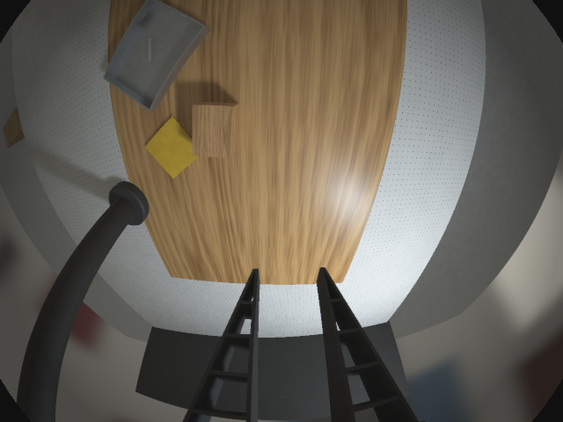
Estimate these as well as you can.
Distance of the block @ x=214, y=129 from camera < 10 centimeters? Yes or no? no
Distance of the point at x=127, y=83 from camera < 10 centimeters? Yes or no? no
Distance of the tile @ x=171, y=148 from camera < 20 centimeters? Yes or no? no
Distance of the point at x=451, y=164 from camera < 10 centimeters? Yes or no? no
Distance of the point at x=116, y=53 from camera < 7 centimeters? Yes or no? no
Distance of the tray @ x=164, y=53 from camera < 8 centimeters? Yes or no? no
